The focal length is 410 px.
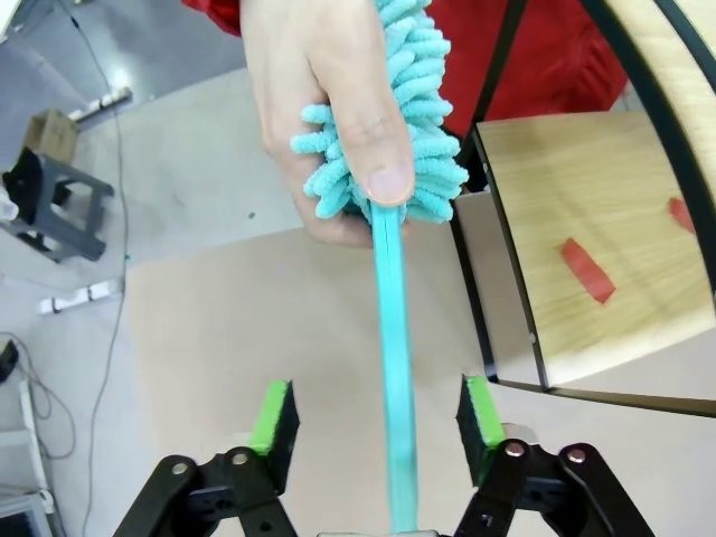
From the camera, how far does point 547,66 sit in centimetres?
43.8

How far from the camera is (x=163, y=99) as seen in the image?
62.96 inches

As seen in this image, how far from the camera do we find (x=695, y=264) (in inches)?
9.85

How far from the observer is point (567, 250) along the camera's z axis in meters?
0.260

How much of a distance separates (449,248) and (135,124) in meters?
1.745

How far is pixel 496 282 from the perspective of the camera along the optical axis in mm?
420

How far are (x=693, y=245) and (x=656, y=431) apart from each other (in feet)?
0.836

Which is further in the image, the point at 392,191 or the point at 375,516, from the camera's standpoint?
the point at 375,516

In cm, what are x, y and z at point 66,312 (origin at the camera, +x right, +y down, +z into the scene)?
(-122.8, 15.3, 135.8)

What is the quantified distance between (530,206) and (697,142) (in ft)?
0.602

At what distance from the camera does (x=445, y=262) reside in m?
0.428

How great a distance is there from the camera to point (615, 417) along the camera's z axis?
380mm

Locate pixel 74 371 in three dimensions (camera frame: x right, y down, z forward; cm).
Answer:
(-115.7, 38.5, 130.1)

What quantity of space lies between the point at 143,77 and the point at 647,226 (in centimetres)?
208.8

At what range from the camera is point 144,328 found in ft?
1.410

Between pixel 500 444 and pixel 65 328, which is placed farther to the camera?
pixel 65 328

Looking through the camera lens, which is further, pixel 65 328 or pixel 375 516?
pixel 65 328

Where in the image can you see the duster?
[413,134]
